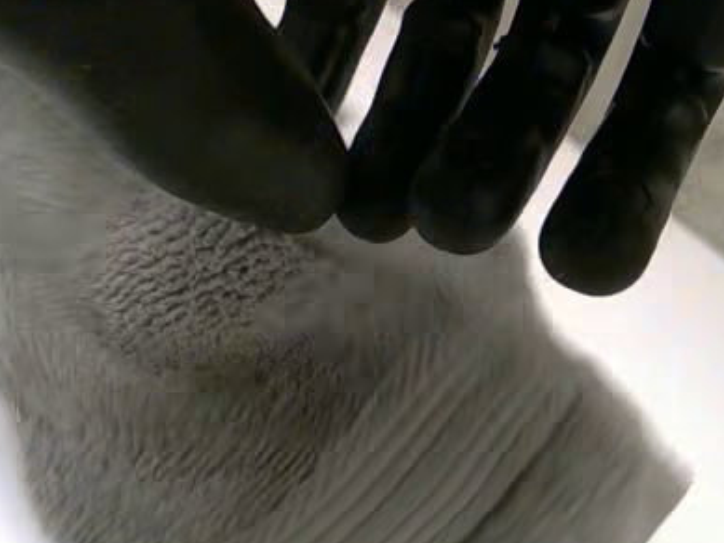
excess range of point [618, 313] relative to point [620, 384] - 6.8 centimetres.
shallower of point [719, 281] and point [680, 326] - Point [680, 326].
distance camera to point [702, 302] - 54.5 centimetres.
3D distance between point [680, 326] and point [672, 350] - 3.9 centimetres.
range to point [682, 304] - 52.7 centimetres.
